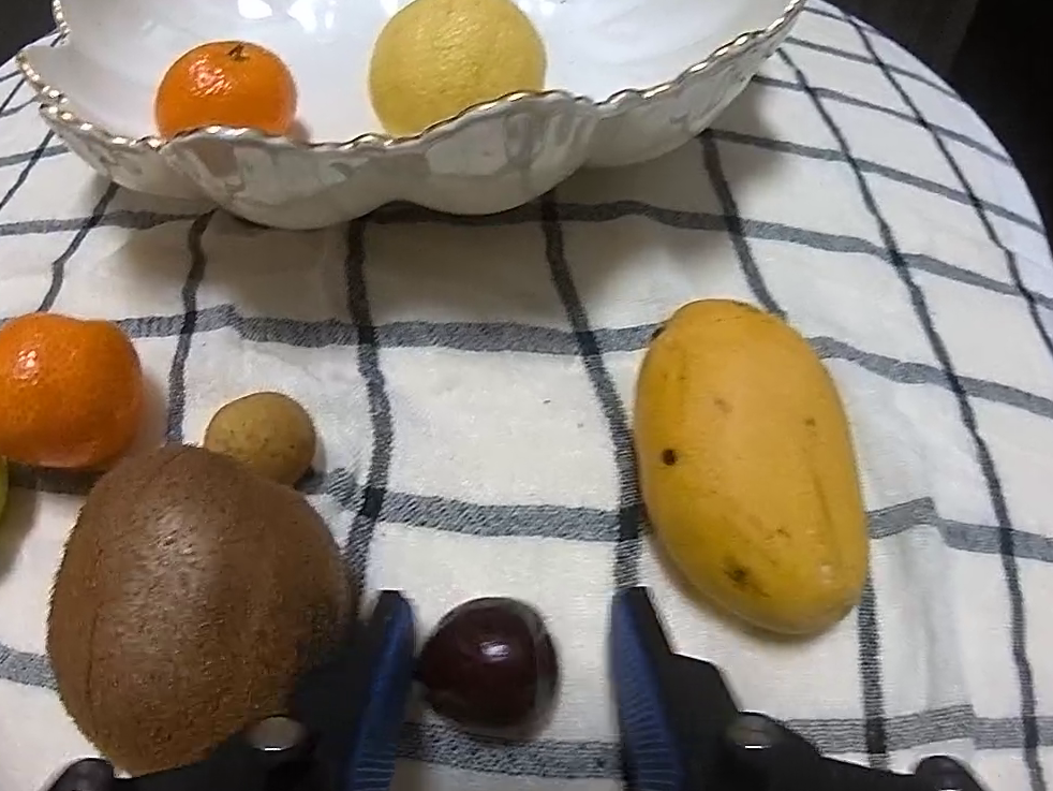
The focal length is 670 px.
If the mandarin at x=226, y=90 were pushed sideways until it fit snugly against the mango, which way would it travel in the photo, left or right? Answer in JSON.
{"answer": "right"}
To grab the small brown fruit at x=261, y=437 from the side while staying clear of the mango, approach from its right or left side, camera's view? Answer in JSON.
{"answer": "left"}
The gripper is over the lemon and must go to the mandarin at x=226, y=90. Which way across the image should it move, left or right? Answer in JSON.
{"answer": "left"}
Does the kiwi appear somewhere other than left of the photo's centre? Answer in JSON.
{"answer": "no"}
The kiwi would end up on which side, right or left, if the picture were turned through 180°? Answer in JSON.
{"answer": "right"}
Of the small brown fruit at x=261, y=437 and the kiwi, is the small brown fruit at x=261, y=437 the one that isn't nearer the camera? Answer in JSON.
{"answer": "yes"}
